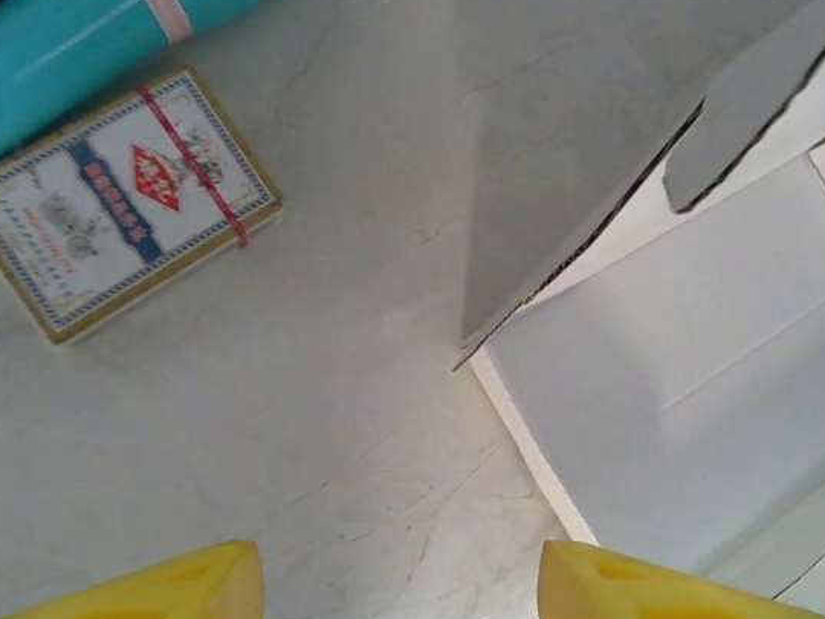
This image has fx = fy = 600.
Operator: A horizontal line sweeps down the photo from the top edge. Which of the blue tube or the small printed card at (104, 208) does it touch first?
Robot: the blue tube
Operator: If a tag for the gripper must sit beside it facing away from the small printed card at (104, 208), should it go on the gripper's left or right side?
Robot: right
